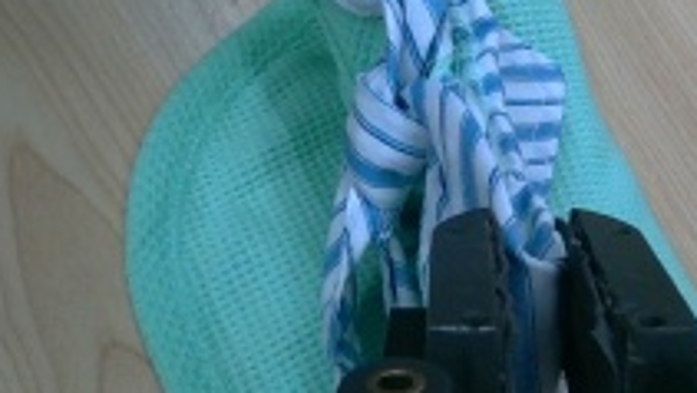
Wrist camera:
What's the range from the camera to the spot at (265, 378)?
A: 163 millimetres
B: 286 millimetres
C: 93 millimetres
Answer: A: 163 millimetres
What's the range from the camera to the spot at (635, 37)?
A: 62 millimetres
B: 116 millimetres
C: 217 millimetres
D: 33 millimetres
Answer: C: 217 millimetres
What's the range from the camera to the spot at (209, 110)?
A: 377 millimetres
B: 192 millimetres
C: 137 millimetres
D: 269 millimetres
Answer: B: 192 millimetres
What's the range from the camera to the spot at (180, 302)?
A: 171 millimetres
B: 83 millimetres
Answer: A: 171 millimetres
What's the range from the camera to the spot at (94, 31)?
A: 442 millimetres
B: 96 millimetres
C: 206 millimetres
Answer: C: 206 millimetres
